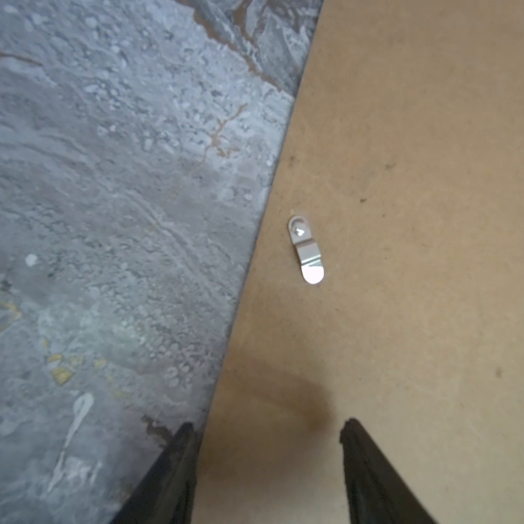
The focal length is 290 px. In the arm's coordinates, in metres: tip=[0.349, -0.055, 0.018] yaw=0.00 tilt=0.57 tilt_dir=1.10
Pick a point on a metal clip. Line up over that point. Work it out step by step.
Metal clip: pixel (306, 249)
Spot straight below the gripper: (262, 430)
Offset right in the picture ≈ 0.014 m
Offset up in the picture ≈ 0.057 m
Picture right, in the arm's axes = (cos(yaw), sin(yaw)) = (cos(0.00), sin(0.00)) = (1.000, 0.000)
Picture up, in the arm's axes = (-sin(yaw), cos(yaw)) = (0.000, 1.000)
Move = offset right × picture right + offset up × picture up = 0.014 × (1.000, 0.000) + 0.057 × (0.000, 1.000) = (0.014, 0.057) m
New position = tip + move = (0.349, -0.055) + (0.014, 0.057) = (0.363, 0.002) m
Length of the move = √(0.014² + 0.057²) = 0.059 m
Lined up before the move (within 0.02 m)? 0.059 ≥ 0.02, so no
